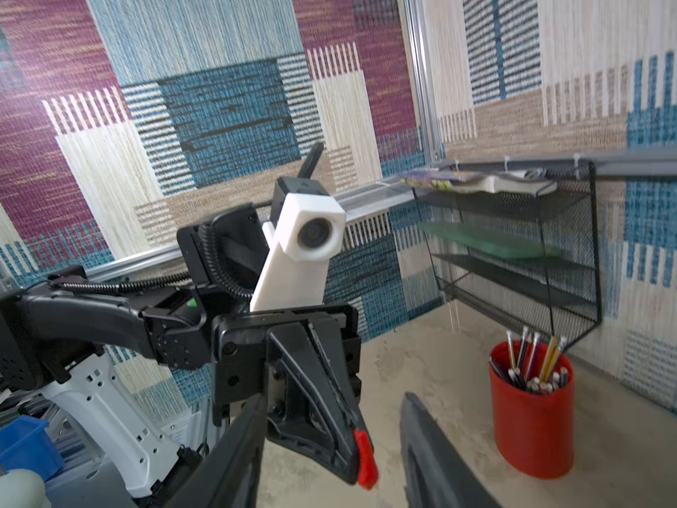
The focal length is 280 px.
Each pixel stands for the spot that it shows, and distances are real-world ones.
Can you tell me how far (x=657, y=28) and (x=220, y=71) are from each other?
2.331 ft

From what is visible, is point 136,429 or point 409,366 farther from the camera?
point 409,366

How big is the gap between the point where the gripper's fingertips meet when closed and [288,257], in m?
0.099

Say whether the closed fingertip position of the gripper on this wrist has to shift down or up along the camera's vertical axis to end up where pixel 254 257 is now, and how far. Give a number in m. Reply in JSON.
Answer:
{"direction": "up", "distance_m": 0.048}

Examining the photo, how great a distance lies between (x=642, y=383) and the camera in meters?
0.515

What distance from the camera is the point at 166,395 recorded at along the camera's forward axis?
2.401ft

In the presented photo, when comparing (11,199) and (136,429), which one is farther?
(11,199)

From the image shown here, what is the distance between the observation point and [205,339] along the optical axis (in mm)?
257

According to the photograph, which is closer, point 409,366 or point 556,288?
point 556,288

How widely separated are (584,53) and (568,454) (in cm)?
55.4

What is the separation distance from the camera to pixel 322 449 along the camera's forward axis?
143 mm

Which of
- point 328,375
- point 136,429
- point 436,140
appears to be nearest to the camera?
point 328,375

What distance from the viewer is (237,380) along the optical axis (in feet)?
0.571

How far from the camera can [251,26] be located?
2.016 feet

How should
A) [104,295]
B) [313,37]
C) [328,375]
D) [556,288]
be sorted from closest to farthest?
1. [328,375]
2. [104,295]
3. [556,288]
4. [313,37]

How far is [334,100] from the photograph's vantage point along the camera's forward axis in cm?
70.9

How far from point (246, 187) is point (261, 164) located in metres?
0.062

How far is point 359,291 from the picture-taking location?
0.850 m

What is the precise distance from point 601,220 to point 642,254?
2.82 inches

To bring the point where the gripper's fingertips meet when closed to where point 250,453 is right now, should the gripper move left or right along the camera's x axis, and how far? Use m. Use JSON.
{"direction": "left", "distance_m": 0.025}

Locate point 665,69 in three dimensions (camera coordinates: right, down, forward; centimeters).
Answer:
(41.4, -21.8, 36.6)

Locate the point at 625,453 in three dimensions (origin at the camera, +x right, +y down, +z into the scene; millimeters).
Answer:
(428, 278, 435)

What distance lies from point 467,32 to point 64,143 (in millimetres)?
843

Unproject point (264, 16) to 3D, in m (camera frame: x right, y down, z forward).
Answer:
(-0.164, -0.486, 0.619)

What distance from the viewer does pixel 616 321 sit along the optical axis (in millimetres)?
526

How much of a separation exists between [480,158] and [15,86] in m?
0.944

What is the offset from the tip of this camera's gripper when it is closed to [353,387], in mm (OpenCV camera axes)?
(11, 36, 103)
